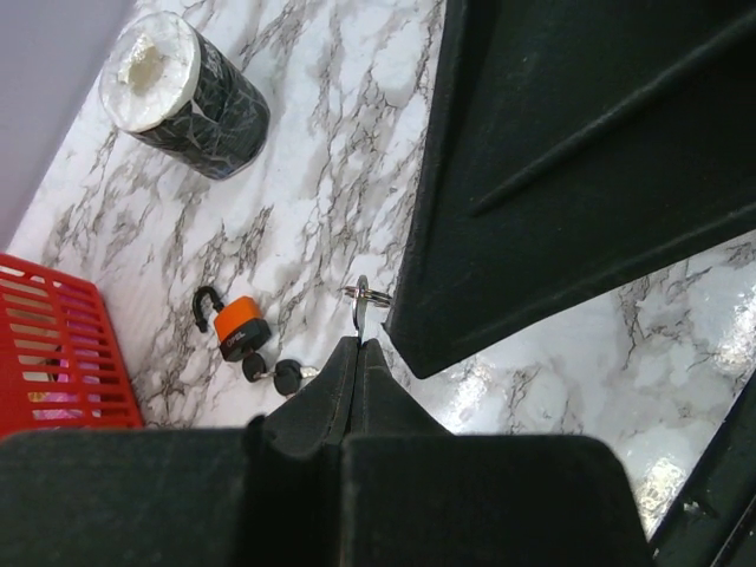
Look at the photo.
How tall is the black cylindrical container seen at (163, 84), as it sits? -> about 4.2 inches
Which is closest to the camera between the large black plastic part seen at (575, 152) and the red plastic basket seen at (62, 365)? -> the large black plastic part
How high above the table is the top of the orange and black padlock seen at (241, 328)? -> about 1.0 inches
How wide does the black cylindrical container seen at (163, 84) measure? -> about 3.8 inches
